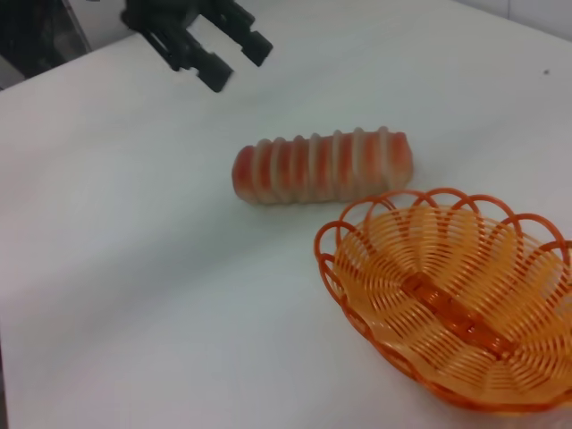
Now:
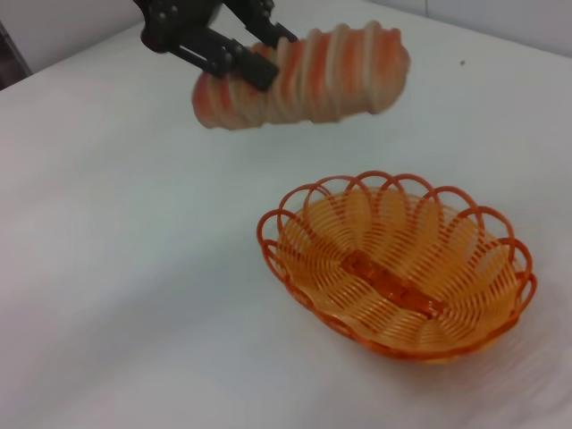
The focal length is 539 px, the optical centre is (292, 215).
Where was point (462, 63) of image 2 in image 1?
[545, 72]
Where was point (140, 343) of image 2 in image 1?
[181, 346]
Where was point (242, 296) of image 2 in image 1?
[290, 308]
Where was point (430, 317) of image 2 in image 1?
[499, 358]
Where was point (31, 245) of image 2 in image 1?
[78, 228]
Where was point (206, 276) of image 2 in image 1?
[254, 281]
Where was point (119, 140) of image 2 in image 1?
[173, 126]
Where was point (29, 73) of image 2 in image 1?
[88, 48]
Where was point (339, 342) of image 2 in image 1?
[393, 373]
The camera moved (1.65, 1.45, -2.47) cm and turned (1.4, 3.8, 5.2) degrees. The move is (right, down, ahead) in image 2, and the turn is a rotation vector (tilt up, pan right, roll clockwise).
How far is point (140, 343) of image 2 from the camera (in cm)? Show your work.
Match in image 1: (181, 346)
Lens distortion: small
Without the rotation = (181, 346) rotated by (-1.4, -3.8, -5.2) degrees = (156, 374)
Shift in y = 374 − 343 = 31 px
Pixels from centre = 374 − 215 = 159 px
Depth = (focal length × move down − pixels from centre × move ahead) / shift = (539 × 1.45 − 159 × (-2.47)) / 31 = (781.55 − (-392.73)) / 31 = 1174.28 / 31 = 37.9 cm
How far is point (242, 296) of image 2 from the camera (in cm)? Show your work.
Match in image 1: (290, 308)
Lens distortion: small
Without the rotation = (290, 308) rotated by (-1.4, -3.8, -5.2) degrees = (263, 323)
Shift in y = 323 − 296 = 27 px
Pixels from centre = 323 − 215 = 108 px
Depth = (focal length × move down − pixels from centre × move ahead) / shift = (539 × 1.45 − 108 × (-2.47)) / 27 = (781.55 − (-266.76)) / 27 = 1048.31 / 27 = 38.8 cm
